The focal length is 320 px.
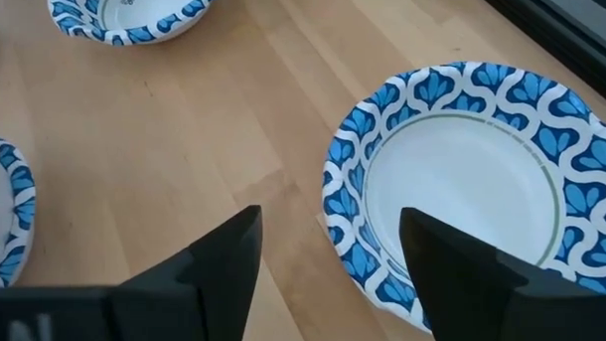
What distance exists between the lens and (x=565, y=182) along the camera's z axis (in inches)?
8.22

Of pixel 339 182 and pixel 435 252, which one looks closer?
pixel 435 252

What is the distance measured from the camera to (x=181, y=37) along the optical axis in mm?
330

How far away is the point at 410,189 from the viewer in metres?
0.235

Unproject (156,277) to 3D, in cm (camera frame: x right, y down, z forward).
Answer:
(-2.8, 2.1, 6.1)

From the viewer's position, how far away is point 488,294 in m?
0.065

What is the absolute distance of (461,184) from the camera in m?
0.233

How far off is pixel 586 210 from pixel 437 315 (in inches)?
7.13

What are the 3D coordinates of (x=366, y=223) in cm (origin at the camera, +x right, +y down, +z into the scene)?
(4.2, 3.5, 21.5)

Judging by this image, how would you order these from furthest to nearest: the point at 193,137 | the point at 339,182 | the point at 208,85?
the point at 208,85 > the point at 193,137 > the point at 339,182

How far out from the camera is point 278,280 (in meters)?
0.223

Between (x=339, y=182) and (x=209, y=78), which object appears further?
(x=209, y=78)

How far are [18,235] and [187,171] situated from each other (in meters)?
0.114

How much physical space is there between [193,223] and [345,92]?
0.541 ft

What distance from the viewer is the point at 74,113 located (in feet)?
1.004

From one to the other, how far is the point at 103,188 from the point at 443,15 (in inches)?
13.42

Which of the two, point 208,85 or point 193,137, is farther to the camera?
point 208,85

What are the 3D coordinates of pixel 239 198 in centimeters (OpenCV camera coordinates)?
(-4.9, 2.2, 25.1)

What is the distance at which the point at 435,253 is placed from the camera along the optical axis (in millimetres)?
84

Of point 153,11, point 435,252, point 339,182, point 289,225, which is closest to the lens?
point 435,252

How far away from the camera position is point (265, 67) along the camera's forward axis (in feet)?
0.984

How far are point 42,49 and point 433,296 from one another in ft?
1.460

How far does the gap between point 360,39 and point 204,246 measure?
276mm
